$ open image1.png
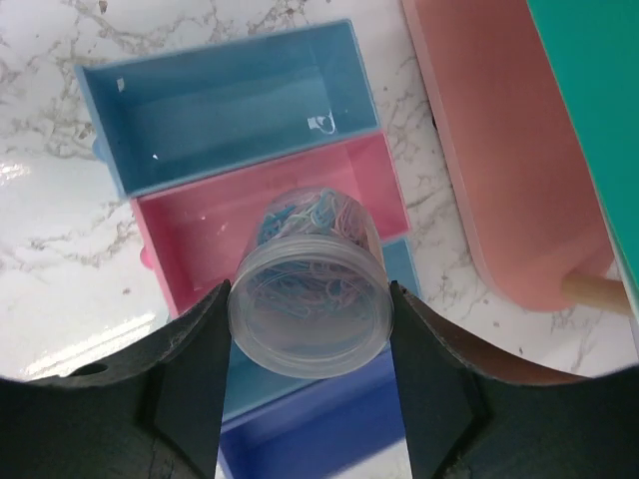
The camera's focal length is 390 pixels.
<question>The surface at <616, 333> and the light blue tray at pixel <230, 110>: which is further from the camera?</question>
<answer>Depth comparison of the surface at <616, 333> and the light blue tray at pixel <230, 110>: the farther is the surface at <616, 333>.</answer>
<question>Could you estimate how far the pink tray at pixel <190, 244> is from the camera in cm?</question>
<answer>The distance between the camera and the pink tray at pixel <190, 244> comes out to 29.6 centimetres.</answer>
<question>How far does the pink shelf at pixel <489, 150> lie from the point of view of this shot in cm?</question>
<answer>The camera is separated from the pink shelf at pixel <489, 150> by 34.1 centimetres.</answer>
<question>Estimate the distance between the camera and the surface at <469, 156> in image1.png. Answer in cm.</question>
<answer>The z-distance from the camera to the surface at <469, 156> in image1.png is 33.6 centimetres.</answer>
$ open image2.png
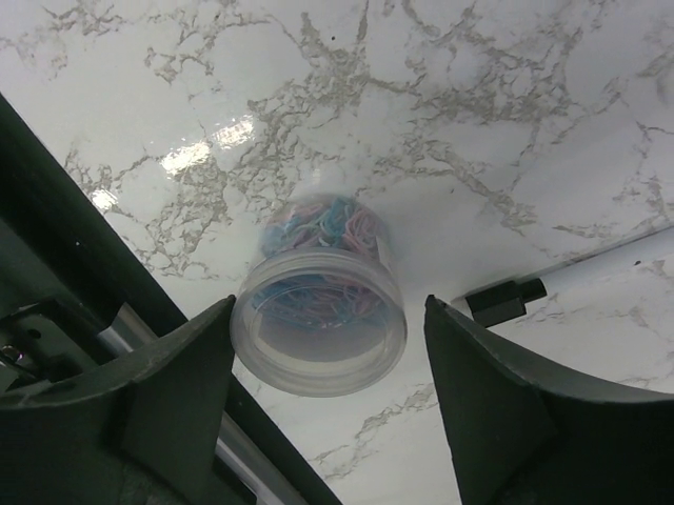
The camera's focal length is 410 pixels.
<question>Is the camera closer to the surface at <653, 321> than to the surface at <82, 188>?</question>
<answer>no</answer>
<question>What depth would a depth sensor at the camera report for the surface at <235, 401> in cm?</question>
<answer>Relative to the camera, the surface at <235, 401> sits at a depth of 24.5 centimetres.</answer>
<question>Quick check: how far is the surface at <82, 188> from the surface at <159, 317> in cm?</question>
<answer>The direct distance between the surface at <82, 188> and the surface at <159, 317> works out to 7.7 centimetres.</answer>
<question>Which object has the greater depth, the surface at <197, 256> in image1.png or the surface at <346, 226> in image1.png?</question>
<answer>Of the surface at <197, 256> in image1.png and the surface at <346, 226> in image1.png, the more remote from the camera is the surface at <197, 256> in image1.png.</answer>
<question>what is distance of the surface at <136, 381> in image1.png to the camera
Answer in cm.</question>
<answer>The camera is separated from the surface at <136, 381> in image1.png by 6.4 centimetres.</answer>
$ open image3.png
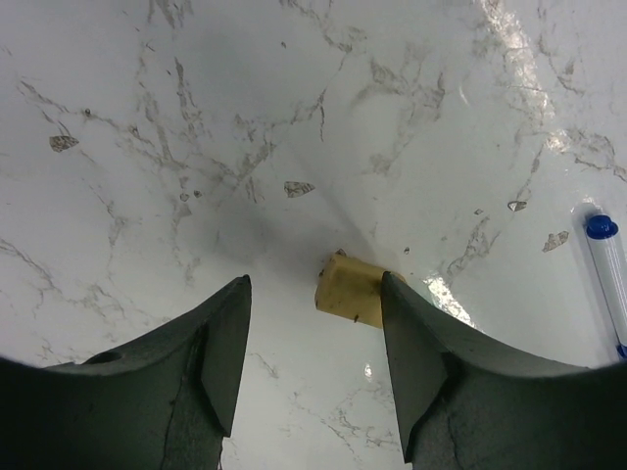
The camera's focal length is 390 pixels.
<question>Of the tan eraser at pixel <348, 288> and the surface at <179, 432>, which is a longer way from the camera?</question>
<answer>Given the tan eraser at pixel <348, 288> and the surface at <179, 432>, the farther one from the lens is the tan eraser at pixel <348, 288>.</answer>
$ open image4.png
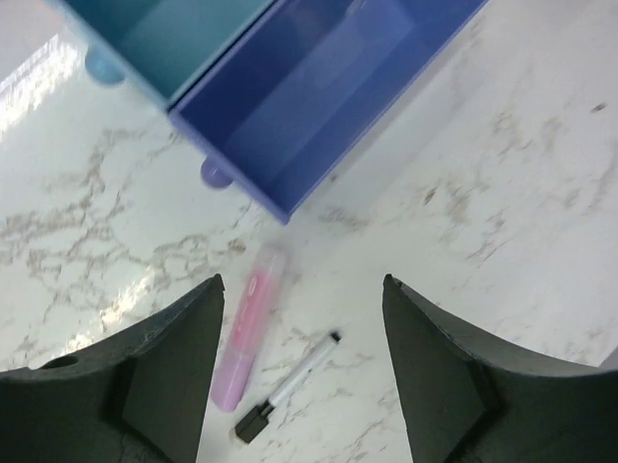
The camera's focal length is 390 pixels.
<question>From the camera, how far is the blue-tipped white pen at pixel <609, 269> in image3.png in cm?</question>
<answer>The camera sees the blue-tipped white pen at pixel <609, 269> in image3.png at a depth of 15.8 centimetres.</answer>
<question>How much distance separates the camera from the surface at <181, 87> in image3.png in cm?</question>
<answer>The depth of the surface at <181, 87> in image3.png is 12.5 centimetres.</answer>
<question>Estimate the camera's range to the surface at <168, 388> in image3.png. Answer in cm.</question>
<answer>Along the camera's viewing axis, the surface at <168, 388> in image3.png is 6.9 centimetres out.</answer>
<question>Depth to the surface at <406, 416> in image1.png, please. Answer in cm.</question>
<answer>In camera coordinates, the surface at <406, 416> in image1.png has a depth of 11.3 centimetres.</answer>
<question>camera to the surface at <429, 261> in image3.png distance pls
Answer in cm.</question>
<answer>The surface at <429, 261> in image3.png sits 15.9 centimetres from the camera.</answer>
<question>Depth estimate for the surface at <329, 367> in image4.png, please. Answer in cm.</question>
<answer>From the lens, the surface at <329, 367> in image4.png is about 30.7 centimetres away.</answer>
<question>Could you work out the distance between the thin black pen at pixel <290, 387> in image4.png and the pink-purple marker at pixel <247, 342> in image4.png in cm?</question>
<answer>The segment joining the thin black pen at pixel <290, 387> in image4.png and the pink-purple marker at pixel <247, 342> in image4.png has a length of 5.9 centimetres.</answer>
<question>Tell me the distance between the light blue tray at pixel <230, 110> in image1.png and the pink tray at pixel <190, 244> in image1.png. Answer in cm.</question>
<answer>The direct distance between the light blue tray at pixel <230, 110> in image1.png and the pink tray at pixel <190, 244> in image1.png works out to 10.8 centimetres.</answer>
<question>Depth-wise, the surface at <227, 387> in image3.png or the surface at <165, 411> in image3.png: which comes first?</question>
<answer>From the camera's viewpoint, the closer of the surface at <227, 387> in image3.png and the surface at <165, 411> in image3.png is the surface at <165, 411> in image3.png.</answer>
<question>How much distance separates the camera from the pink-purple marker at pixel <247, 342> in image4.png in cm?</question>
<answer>The pink-purple marker at pixel <247, 342> in image4.png is at a depth of 26.3 centimetres.</answer>
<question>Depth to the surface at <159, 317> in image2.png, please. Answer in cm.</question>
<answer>The distance from the camera to the surface at <159, 317> in image2.png is 21.5 centimetres.</answer>
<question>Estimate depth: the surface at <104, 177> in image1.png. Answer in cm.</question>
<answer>Looking through the camera, the surface at <104, 177> in image1.png is about 28.1 centimetres away.</answer>
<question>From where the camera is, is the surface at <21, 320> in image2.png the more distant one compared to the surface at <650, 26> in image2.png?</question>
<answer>yes</answer>
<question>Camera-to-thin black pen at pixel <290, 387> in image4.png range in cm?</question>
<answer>The distance between the lens and the thin black pen at pixel <290, 387> in image4.png is 29.3 centimetres.</answer>
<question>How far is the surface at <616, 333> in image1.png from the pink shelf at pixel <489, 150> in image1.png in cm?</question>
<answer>Measured point to point, the surface at <616, 333> in image1.png and the pink shelf at pixel <489, 150> in image1.png are 28.8 centimetres apart.</answer>
